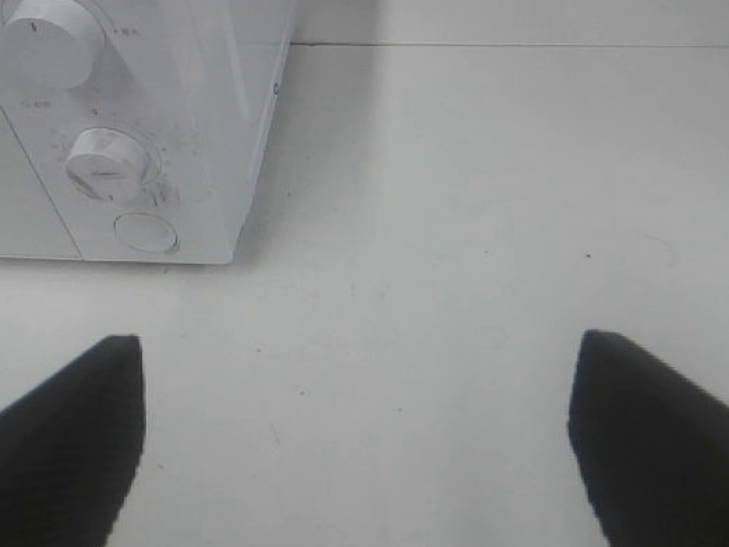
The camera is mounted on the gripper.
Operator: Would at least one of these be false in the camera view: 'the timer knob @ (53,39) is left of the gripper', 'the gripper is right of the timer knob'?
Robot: no
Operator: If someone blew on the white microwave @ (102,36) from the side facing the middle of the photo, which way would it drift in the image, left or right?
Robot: left
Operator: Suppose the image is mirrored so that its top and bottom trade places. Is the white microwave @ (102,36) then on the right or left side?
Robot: left
